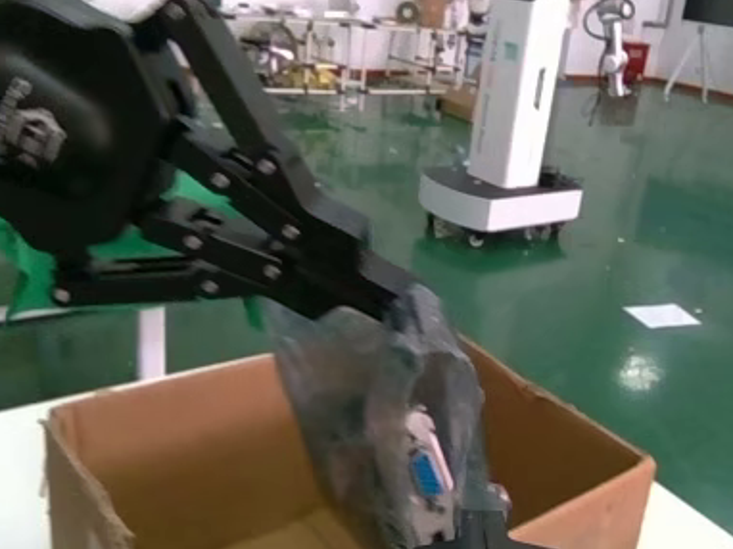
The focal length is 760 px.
**Please estimate how far the spot at [593, 290] lies from the spot at [543, 486]. Give it in m. Number only.**
2.48

**At what distance from the camera does the spot at [649, 434] appear, in m? Number only.**
2.03

**Check if the spot at [543, 486] is closer to camera than the spot at [651, 27]. Reply YES or NO.**
YES.

**Compute the depth of the spot at [58, 116] in camera coordinates. Give it in m. Number only.**
0.23

**Does the gap between the lens and the spot at [423, 95] exceed 20 m? Reply YES or NO.**
NO.

**Tell me the distance from the viewpoint to the spot at [593, 290]. Give it in m. Number only.**
2.92

**distance from camera to the spot at [657, 48], in m? Number only.**
7.09

